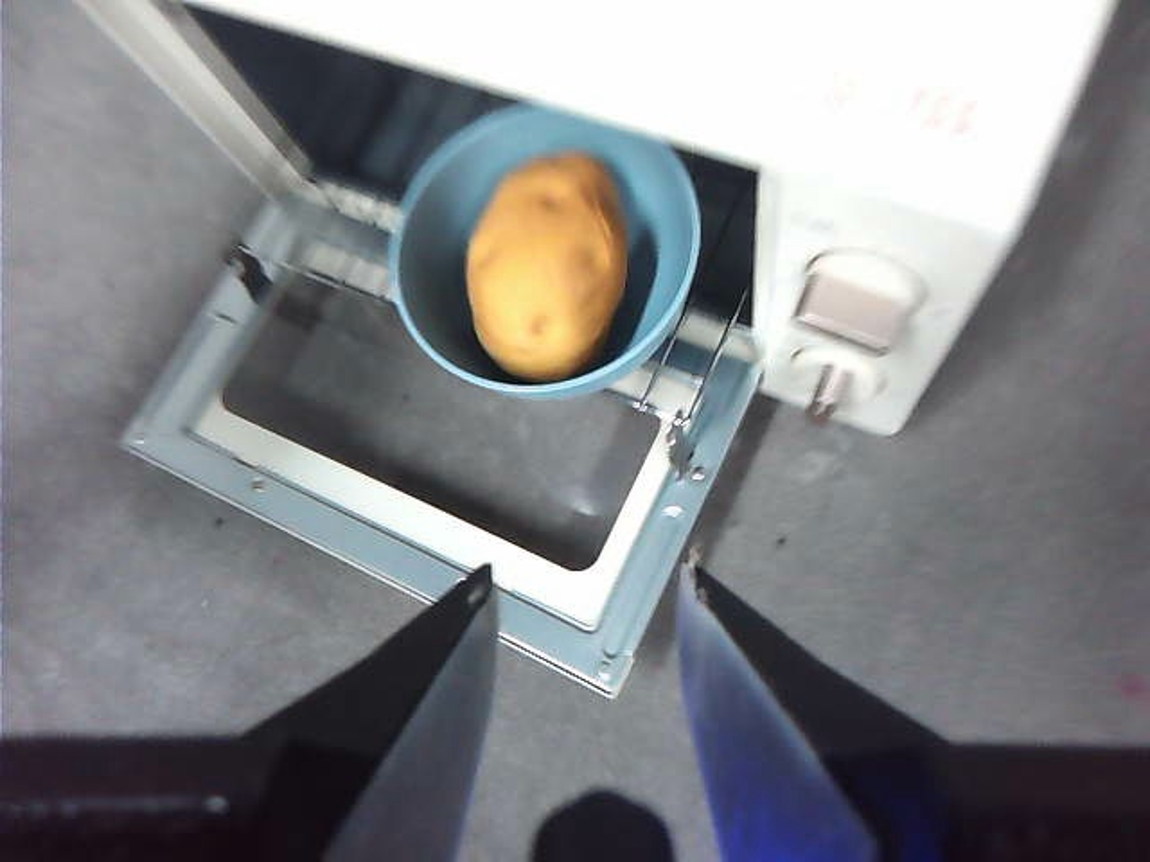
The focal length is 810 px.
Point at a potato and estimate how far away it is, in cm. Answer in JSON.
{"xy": [548, 241], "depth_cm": 30.1}
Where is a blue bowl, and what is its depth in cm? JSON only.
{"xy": [450, 193], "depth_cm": 32.8}
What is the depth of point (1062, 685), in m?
0.351
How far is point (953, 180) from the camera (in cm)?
21.2
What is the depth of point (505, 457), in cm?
43.0
